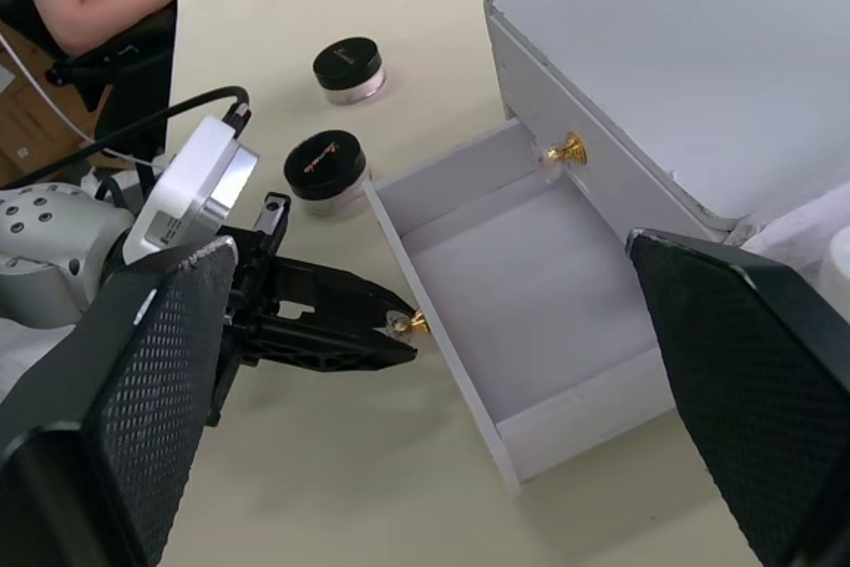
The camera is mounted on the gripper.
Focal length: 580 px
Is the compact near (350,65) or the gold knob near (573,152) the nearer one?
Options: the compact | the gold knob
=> the gold knob
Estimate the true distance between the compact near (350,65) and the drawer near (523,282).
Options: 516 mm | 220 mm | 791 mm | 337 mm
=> 220 mm
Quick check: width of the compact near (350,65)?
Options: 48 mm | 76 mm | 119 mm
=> 48 mm
